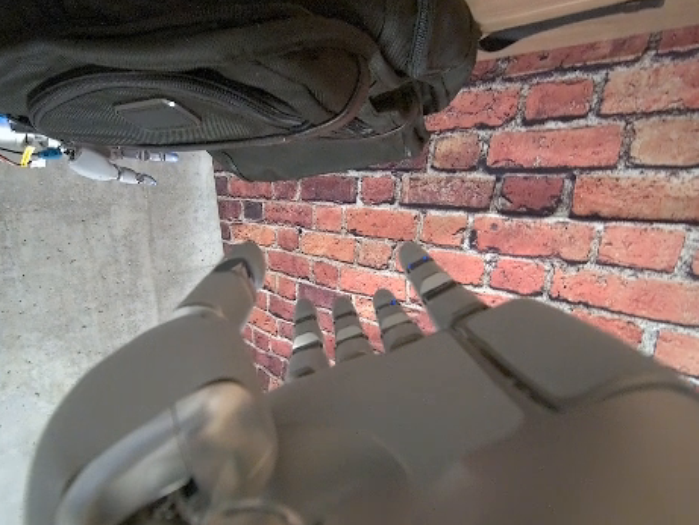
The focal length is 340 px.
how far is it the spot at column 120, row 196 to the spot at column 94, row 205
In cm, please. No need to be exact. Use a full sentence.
The Euclidean distance from the spot at column 120, row 196 to the spot at column 94, row 205 measures 7 cm.

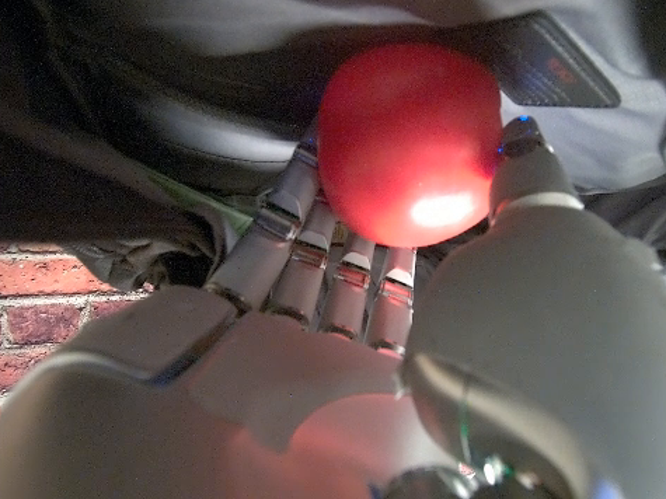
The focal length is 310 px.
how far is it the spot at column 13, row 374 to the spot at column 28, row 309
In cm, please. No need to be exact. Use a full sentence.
The Euclidean distance from the spot at column 13, row 374 to the spot at column 28, row 309 measures 10 cm.

